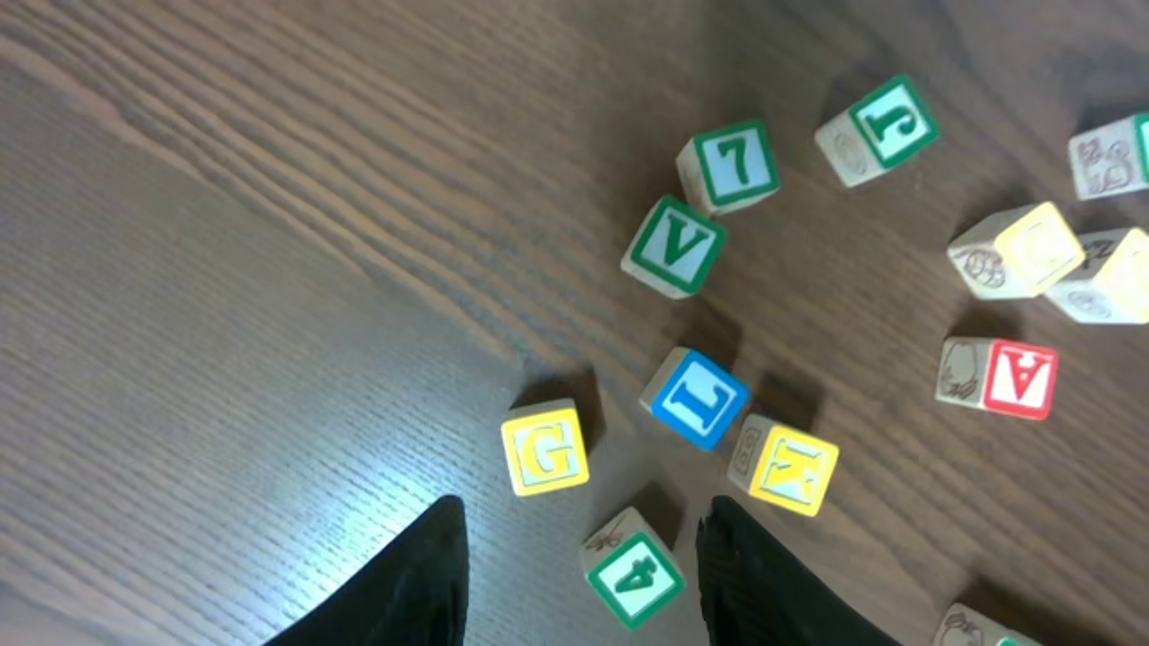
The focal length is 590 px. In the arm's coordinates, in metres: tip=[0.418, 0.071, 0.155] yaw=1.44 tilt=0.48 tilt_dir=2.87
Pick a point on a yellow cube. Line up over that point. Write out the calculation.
Yellow cube: at (544, 447)
Going straight down, the gripper lands at: (550, 418)
Error right in the image ~ -0.002 m
Error up in the image ~ -0.011 m
Image right, in the arm's axes = (cos(yaw), sin(yaw)) = (cos(1.44), sin(1.44)) = (0.130, 0.991)
Image up, in the arm's axes = (-sin(yaw), cos(yaw)) = (-0.991, 0.130)
Move = error right * image right + error up * image up = -0.002 * (0.130, 0.991) + (-0.011) * (-0.991, 0.130) = (0.011, -0.003) m
New position = tip + move = (0.418, 0.071) + (0.011, -0.003) = (0.429, 0.068) m
Distance to move = sqrt(0.011**2 + (-0.003)**2) = 0.011 m
Lined up before moving (within 0.02 m)? 0.011 < 0.02, so yes
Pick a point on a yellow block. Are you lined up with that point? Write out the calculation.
Yellow block: at (799, 456)
Going straight down, the gripper lands at: (550, 418)
Error right in the image ~ 0.100 m
Error up in the image ~ -0.015 m
Image right, in the arm's axes = (cos(yaw), sin(yaw)) = (cos(1.44), sin(1.44)) = (0.130, 0.991)
Image up, in the arm's axes = (-sin(yaw), cos(yaw)) = (-0.991, 0.130)
Move = error right * image right + error up * image up = 0.100 * (0.130, 0.991) + (-0.015) * (-0.991, 0.130) = (0.028, 0.097) m
New position = tip + move = (0.418, 0.071) + (0.028, 0.097) = (0.446, 0.168) m
Distance to move = sqrt(0.028**2 + 0.097**2) = 0.101 m
Lined up (within 0.02 m)? 0.101 >= 0.02, so no
